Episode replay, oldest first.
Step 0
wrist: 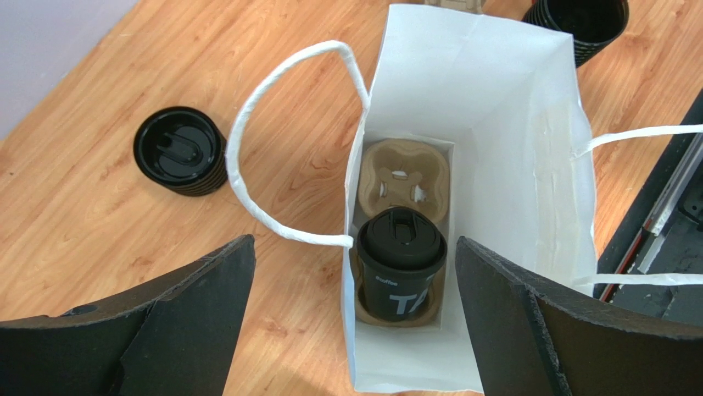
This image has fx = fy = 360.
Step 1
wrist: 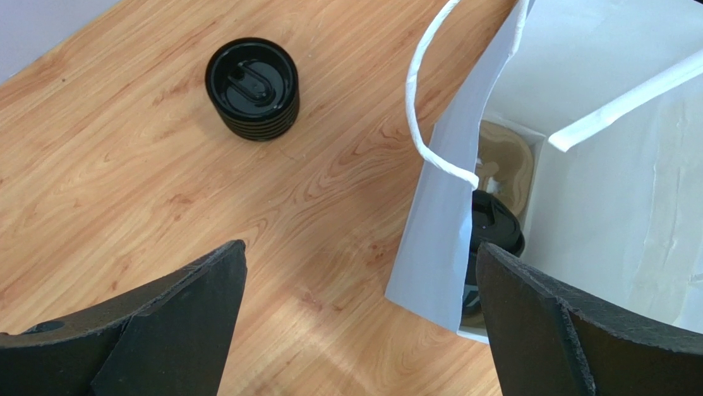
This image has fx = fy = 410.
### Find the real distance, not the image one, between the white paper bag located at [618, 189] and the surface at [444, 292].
0.178 m

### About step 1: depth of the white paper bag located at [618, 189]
0.294 m

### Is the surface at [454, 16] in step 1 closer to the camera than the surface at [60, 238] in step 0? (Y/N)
N

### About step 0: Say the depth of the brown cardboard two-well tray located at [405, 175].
0.465 m

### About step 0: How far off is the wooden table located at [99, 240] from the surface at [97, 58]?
0.242 m

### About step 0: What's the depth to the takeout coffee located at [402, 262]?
0.329 m

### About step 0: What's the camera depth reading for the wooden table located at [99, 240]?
0.434 m

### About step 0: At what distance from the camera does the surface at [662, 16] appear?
0.525 m

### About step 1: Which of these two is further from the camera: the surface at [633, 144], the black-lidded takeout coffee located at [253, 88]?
the black-lidded takeout coffee located at [253, 88]

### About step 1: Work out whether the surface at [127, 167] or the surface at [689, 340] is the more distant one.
the surface at [127, 167]

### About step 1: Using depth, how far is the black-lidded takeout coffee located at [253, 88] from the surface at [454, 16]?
0.271 m

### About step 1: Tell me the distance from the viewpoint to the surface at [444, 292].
0.211 m

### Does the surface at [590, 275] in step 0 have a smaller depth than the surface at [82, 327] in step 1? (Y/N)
N

